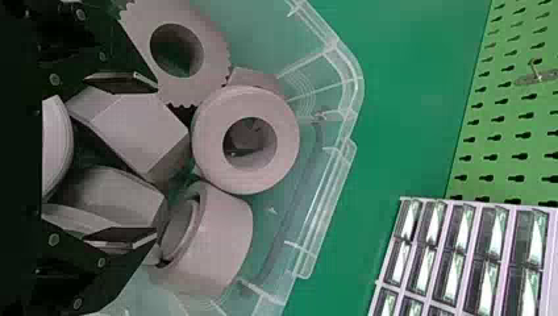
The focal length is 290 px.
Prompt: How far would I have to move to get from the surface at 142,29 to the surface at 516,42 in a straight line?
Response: Roughly 86.2 cm

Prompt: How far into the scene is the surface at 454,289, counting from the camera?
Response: Roughly 39.6 cm

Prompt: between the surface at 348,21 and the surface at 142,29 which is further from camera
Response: The surface at 348,21

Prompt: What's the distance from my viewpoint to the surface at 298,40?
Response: Roughly 27.0 cm

